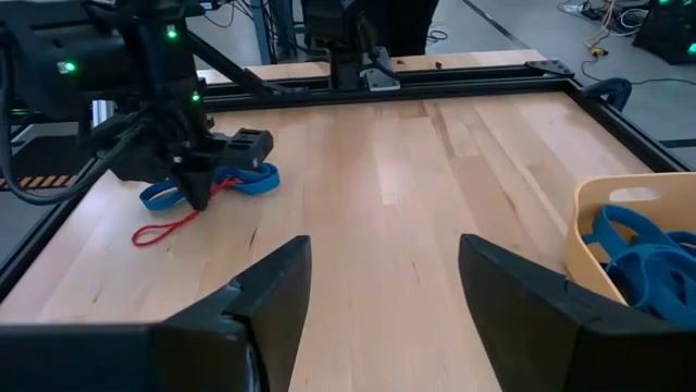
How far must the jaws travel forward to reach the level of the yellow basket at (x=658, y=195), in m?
Roughly 0.195 m.

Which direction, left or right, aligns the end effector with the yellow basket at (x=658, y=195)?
I'd say right.

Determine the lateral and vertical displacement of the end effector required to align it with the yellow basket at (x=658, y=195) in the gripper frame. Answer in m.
It's 0.266 m to the right and 0.055 m down in the gripper's frame.

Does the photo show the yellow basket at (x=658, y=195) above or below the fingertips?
The yellow basket at (x=658, y=195) appears above the fingertips in the photo.

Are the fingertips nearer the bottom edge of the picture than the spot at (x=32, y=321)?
No.

